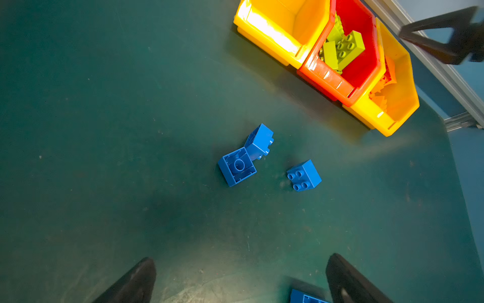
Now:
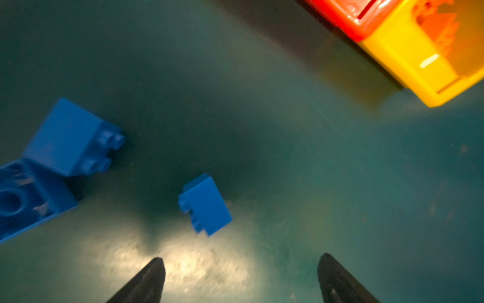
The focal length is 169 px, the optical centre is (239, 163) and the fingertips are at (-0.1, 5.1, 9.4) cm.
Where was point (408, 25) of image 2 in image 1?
[368, 100]
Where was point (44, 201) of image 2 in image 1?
[251, 165]
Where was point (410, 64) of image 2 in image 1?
[372, 116]
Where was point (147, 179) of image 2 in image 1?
[272, 166]
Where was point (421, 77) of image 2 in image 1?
[379, 122]
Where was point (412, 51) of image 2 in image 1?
[372, 110]
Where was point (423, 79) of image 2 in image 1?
[380, 122]
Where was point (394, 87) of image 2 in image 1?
[366, 129]
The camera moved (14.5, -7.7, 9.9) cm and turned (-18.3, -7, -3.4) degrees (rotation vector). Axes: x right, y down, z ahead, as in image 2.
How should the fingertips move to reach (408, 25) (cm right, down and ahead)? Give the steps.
Match in image 1: (368, 100)
Lens distortion: small, but non-square pixels can throw off triangulation
Estimated depth ≈ 13.0 cm
Right of the camera ≈ 13.0 cm
Down from the camera ≈ -9.9 cm
From the fingertips = (right, down, depth) - fingertips = (13.0, -9.9, 13.0) - (-0.1, 5.1, 9.4) = (13.1, -15.0, 3.6) cm
Between the fingers? no
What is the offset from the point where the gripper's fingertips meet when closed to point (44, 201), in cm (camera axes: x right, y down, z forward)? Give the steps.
Match in image 1: (251, 165)
Lens distortion: small
Corrected for the turn = (251, 165) rotated by (18.3, 7, 3.4) degrees = (275, 110)
Disparity in x = 275 - 44 = 231 px
Pixels from centre = 275 - 239 = 36 px
Depth = (focal length * move right - pixels from centre * move ahead) / disparity = (169 * 14.5 - 36 * 9.9) / 231 = (2450.5 - 356.4) / 231 = 2094.1 / 231 = 9.1 cm
Right of the camera = (x - centre x) * depth / focal length = (44 - 239) * 9.1 / 169 = -10.5 cm
Down from the camera = (y - centre y) * depth / focal length = (201 - 163) * 9.1 / 169 = 2.0 cm
From the fingertips = (right, down, depth) - fingertips = (-10.5, 2.0, 9.1) - (-0.1, 5.1, 9.4) = (-10.4, -3.1, -0.3) cm
Between the fingers? no
